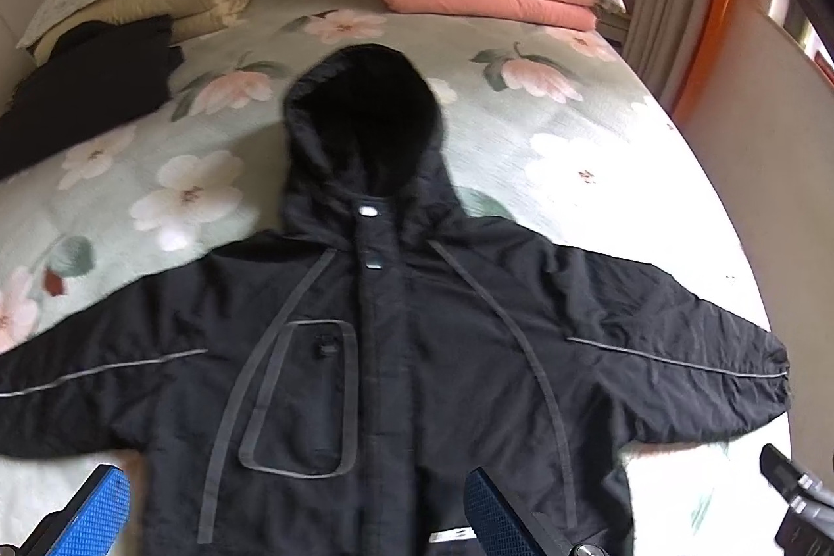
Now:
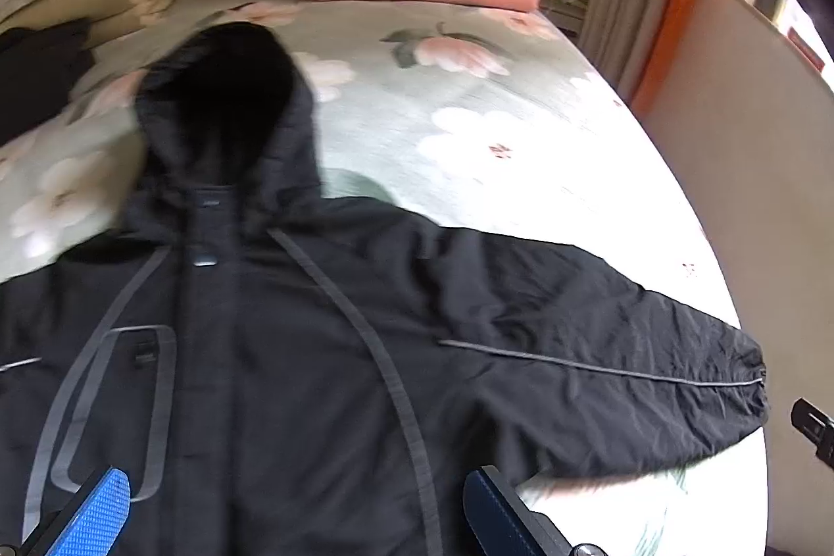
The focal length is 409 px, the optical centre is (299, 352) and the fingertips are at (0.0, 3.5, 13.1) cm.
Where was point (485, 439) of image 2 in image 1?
[601, 412]
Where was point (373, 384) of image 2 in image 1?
[523, 370]
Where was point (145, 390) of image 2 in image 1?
[331, 378]
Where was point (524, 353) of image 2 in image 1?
[622, 348]
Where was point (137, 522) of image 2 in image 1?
[336, 493]
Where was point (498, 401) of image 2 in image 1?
[609, 384]
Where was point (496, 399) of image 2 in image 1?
[608, 382]
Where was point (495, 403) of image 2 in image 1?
[607, 385]
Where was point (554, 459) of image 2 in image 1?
[646, 427]
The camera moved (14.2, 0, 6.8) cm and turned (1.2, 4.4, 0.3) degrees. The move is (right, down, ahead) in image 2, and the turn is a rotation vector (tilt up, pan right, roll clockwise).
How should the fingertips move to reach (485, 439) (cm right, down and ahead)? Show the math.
Match in image 1: (601, 412)
Lens distortion: too large to triangulate
Depth by eye ≈ 28.5 cm
Right of the camera ≈ 14.2 cm
Down from the camera ≈ 6.7 cm
Offset = (right, down, depth) - fingertips = (14.2, 6.7, 28.5) - (0.0, 3.5, 13.1) = (14.2, 3.2, 15.4) cm
Would the fingertips close on that exact spot? no
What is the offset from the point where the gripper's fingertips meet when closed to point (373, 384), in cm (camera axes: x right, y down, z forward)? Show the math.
Match in image 1: (523, 370)
Lens distortion: too large to triangulate
Depth by eye ≈ 32.6 cm
Right of the camera = (x - centre x) · depth / focal length = (373 - 299) · 32.6 / 409 = 5.9 cm
Down from the camera = (y - centre y) · depth / focal length = (384 - 352) · 32.6 / 409 = 2.6 cm
Offset = (right, down, depth) - fingertips = (5.9, 2.6, 32.6) - (0.0, 3.5, 13.1) = (5.9, -0.9, 19.5) cm
Would the fingertips close on that exact spot? no
